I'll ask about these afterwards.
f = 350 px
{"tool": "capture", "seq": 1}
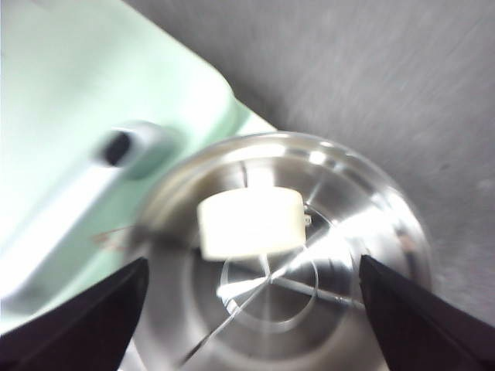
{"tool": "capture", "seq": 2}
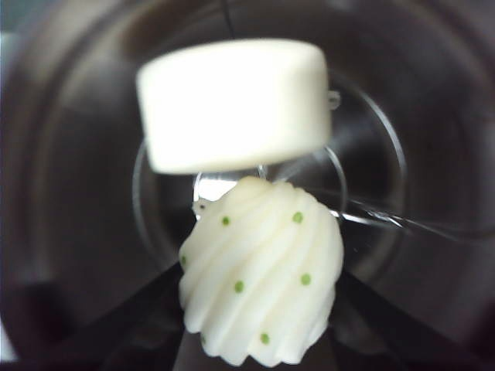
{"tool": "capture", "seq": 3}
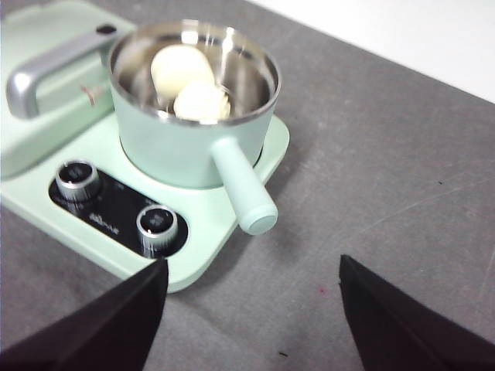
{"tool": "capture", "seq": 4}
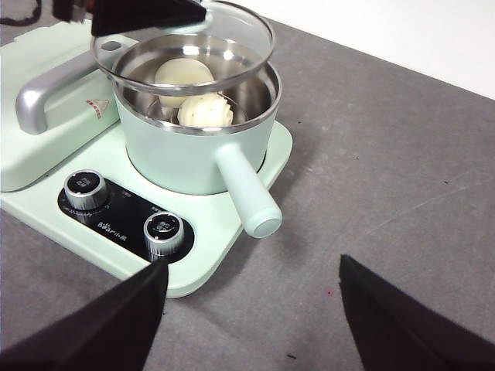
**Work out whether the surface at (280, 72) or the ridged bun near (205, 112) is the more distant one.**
surface at (280, 72)

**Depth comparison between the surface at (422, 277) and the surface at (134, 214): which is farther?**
surface at (422, 277)

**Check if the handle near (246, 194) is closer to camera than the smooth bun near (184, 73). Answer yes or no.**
yes

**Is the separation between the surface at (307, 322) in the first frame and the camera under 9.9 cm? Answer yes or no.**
no

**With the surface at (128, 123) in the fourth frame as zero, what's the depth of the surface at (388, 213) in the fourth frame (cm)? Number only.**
13.1

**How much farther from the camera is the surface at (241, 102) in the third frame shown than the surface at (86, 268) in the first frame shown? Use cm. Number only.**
15.8

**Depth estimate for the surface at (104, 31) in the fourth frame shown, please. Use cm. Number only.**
28.6

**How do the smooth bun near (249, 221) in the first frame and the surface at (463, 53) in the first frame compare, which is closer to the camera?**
smooth bun near (249, 221) in the first frame

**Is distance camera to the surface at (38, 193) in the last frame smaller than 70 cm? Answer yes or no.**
yes

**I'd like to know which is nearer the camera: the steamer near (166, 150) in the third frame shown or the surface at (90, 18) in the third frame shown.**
steamer near (166, 150) in the third frame shown

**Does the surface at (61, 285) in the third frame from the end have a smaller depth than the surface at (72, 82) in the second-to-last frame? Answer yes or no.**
yes

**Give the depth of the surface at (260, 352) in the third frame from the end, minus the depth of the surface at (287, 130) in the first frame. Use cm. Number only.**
-24.3

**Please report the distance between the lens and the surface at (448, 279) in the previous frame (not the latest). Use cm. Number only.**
39.4

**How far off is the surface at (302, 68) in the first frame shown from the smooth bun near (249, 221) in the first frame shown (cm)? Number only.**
21.3

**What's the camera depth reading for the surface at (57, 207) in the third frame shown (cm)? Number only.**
30.1

